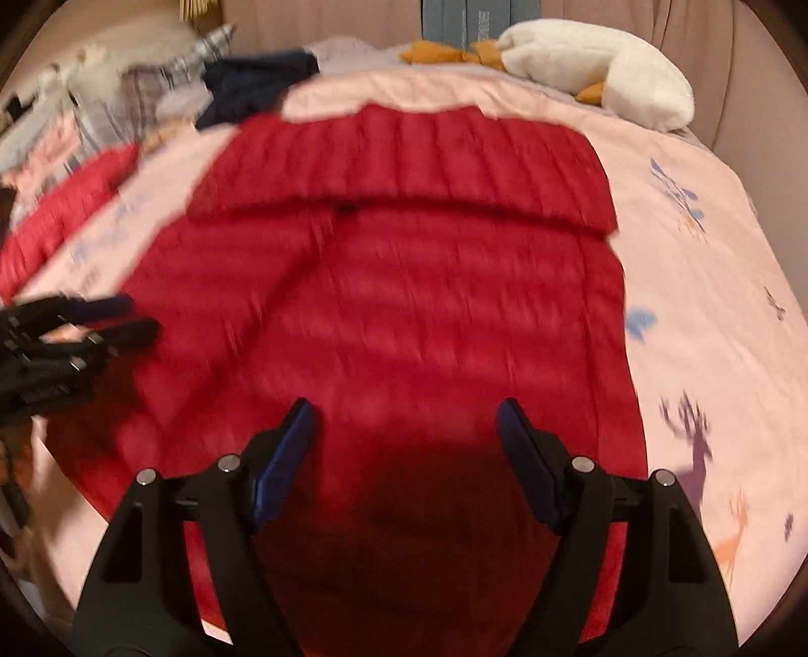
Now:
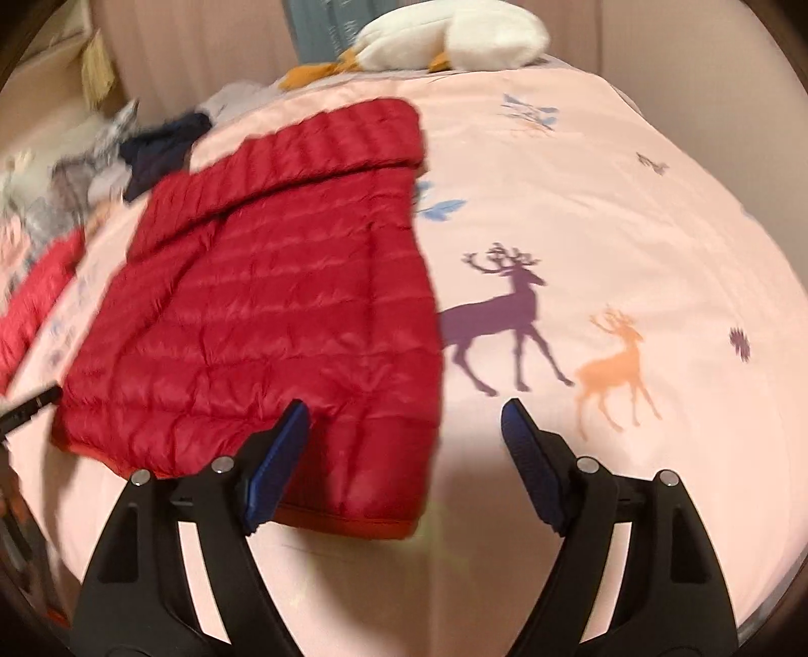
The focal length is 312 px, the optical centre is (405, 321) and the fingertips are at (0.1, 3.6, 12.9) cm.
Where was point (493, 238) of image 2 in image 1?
[681, 384]
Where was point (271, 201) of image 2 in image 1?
[434, 219]
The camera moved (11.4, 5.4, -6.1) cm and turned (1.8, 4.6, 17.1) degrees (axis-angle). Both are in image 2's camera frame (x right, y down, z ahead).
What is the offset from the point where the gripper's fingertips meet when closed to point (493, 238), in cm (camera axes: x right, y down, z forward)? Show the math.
Match in image 1: (681, 384)
Lens distortion: too large to triangulate
Depth ≈ 21.7 cm
Right of the camera ≈ 6.4 cm
Down from the camera ≈ -6.1 cm
From the fingertips = (right, down, depth) - fingertips = (6.4, -6.1, 21.7) - (0.1, 3.6, 12.9) = (6.3, -9.7, 8.8) cm
Between the fingers? no
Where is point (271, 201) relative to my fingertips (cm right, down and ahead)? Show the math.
Match in image 1: (434, 219)
Lens distortion: too large to triangulate
Depth ≈ 27.2 cm
Right of the camera ≈ -13.3 cm
Down from the camera ≈ -11.9 cm
From the fingertips = (right, down, depth) - fingertips = (-13.3, -11.9, 27.2) - (0.1, 3.6, 12.9) = (-13.4, -15.5, 14.3) cm
Between the fingers? no
